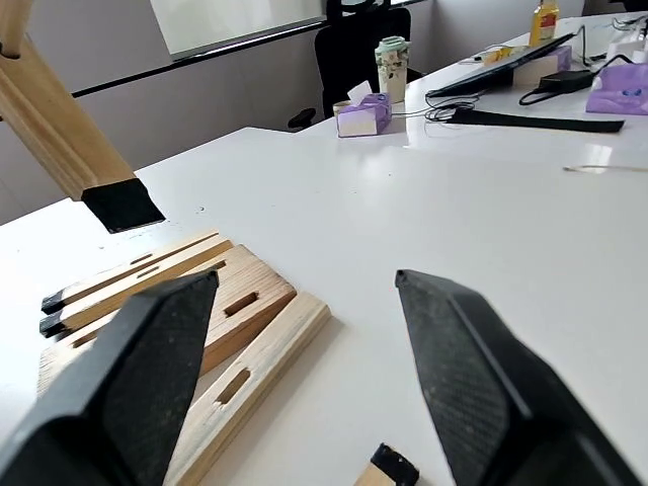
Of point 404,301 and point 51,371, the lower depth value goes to point 404,301.
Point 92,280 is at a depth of 41.6 cm.
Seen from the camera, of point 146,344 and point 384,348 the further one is point 384,348.
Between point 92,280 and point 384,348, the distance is 39.2 cm.
